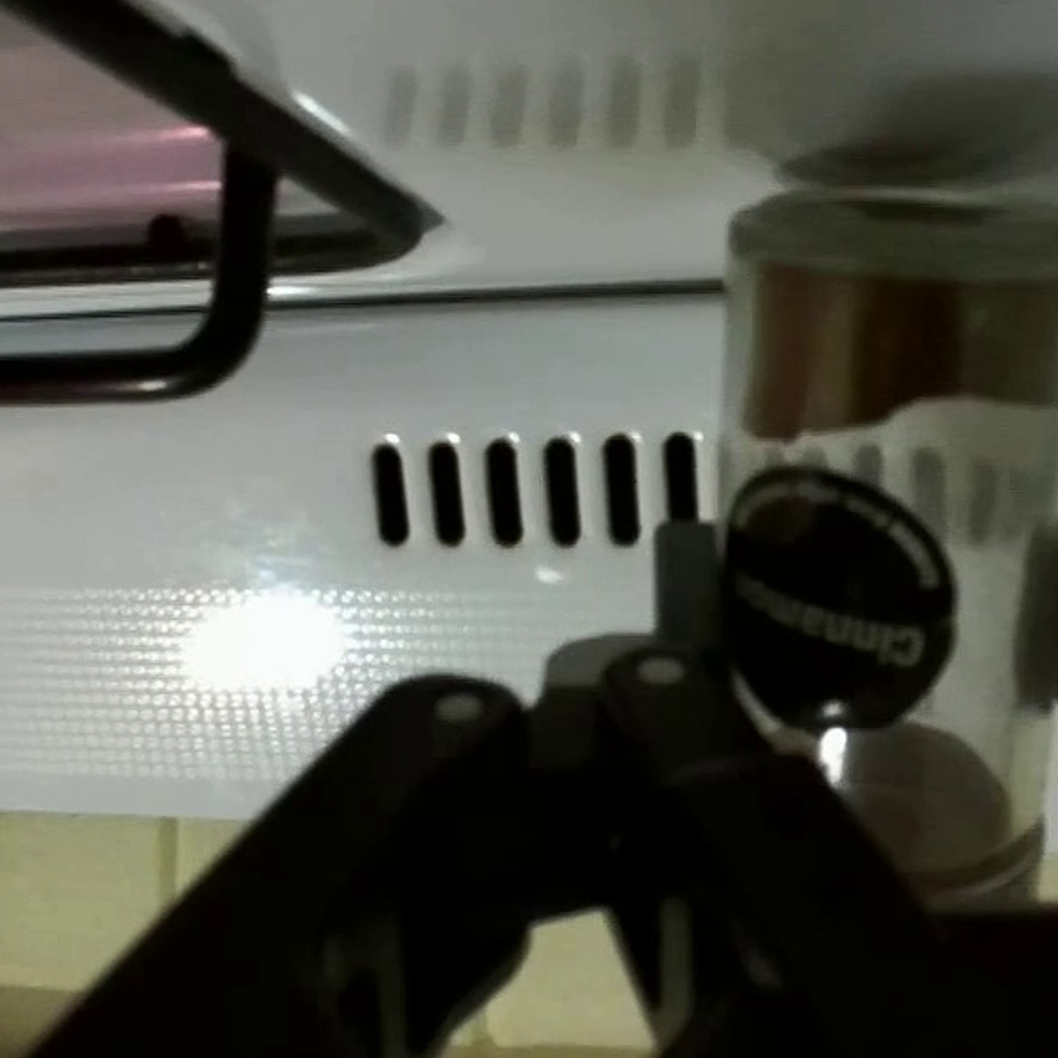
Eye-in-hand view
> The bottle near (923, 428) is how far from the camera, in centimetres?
Somewhere near 13.8 centimetres.
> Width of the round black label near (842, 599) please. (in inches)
About 1.0 inches across.
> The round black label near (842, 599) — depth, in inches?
Looks like 5.6 inches.
